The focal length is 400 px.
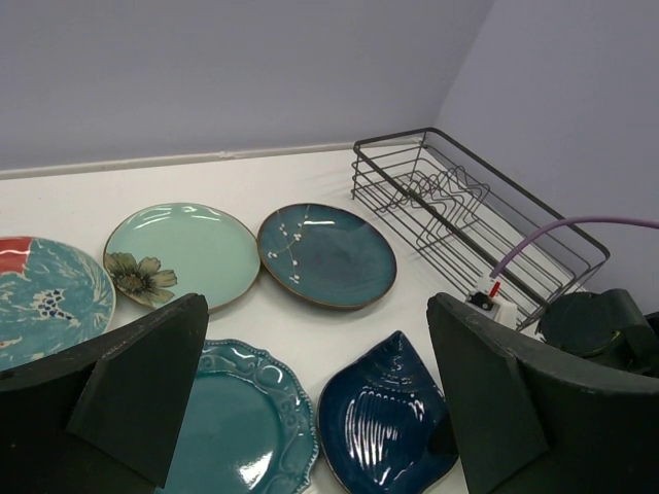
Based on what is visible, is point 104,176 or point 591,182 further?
point 591,182

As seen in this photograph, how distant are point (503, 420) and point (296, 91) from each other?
29.53 inches

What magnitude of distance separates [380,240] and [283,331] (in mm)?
232

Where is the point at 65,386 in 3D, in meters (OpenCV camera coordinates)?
(-0.047, 0.024, 0.070)

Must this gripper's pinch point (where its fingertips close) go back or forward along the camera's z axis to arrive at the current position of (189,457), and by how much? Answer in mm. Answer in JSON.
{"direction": "forward", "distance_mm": 227}

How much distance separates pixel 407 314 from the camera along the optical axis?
0.58 meters

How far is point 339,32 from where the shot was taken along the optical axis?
70.5 centimetres

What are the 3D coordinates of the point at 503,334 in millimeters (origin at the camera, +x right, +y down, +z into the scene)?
(42, 20, 98)

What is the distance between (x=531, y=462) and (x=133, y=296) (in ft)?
1.54

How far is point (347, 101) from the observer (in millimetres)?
829

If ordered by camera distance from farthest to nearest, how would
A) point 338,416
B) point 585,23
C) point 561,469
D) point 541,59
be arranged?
point 541,59
point 585,23
point 338,416
point 561,469

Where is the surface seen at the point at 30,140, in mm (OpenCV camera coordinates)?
(-435, -161, 572)

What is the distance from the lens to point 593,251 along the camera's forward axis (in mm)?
781

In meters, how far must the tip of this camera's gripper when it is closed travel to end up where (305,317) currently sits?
0.39

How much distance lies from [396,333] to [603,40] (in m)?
0.64

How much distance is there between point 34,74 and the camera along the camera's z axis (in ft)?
1.71

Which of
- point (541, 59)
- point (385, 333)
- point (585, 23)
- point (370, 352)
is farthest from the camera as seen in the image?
point (541, 59)

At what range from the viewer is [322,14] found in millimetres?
666

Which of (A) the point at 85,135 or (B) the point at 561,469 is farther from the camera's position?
(A) the point at 85,135

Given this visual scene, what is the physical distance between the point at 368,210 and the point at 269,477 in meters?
0.48

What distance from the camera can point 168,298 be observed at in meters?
0.48

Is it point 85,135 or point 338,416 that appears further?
point 85,135

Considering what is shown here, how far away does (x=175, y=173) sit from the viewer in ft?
2.19

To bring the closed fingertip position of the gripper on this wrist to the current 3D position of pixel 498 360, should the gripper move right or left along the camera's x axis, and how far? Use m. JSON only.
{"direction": "right", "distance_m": 0.041}

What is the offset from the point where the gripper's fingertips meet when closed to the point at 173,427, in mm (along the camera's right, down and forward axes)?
(-41, 35, -32)

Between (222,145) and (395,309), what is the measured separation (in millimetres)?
441

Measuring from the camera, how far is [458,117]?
968mm
